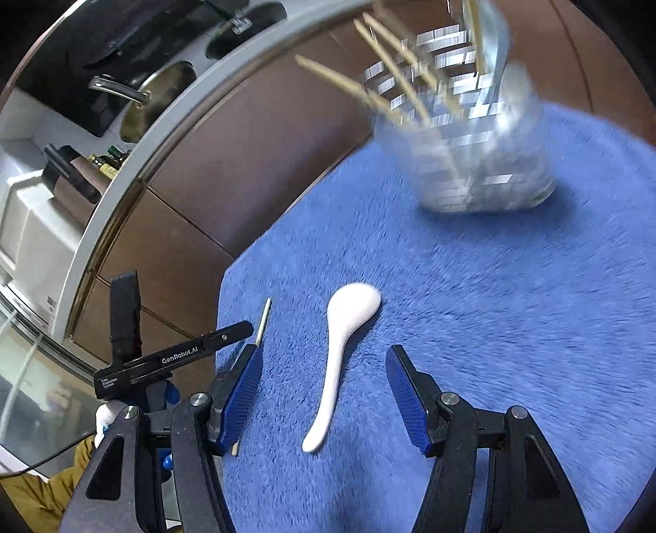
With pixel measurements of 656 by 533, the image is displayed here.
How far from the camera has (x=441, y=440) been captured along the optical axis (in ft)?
0.198

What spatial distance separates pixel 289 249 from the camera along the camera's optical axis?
0.373m

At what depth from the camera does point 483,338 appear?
0.136 metres

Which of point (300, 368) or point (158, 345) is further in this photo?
point (158, 345)

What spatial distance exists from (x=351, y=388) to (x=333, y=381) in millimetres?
15

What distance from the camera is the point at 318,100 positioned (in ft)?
1.552

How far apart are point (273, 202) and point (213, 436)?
55.2 cm

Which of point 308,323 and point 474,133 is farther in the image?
point 308,323

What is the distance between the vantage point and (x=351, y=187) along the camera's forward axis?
1.185 ft

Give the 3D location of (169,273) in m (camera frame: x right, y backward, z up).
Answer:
(-0.370, -0.521, 0.029)

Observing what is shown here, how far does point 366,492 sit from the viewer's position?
0.122 metres

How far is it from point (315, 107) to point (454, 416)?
0.619 metres

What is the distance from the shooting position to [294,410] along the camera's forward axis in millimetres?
199

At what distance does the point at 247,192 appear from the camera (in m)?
0.518

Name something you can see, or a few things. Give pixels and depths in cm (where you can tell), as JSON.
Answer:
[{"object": "clear holder", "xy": [472, 152]}, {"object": "white spoon", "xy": [335, 353], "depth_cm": 19.3}]

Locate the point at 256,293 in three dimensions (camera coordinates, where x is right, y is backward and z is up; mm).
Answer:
(-100, -361, -12)

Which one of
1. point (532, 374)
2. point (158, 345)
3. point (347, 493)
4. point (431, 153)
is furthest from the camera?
point (158, 345)

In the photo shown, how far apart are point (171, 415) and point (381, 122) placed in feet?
0.722
